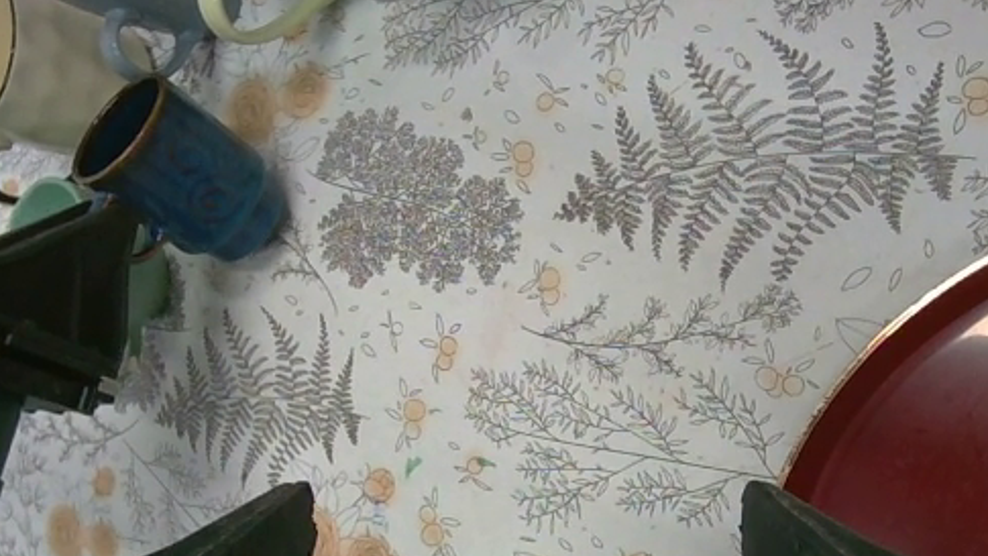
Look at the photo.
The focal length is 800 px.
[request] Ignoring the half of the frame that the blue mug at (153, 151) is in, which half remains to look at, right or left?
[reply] Right
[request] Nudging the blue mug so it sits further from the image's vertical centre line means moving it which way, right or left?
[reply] Left
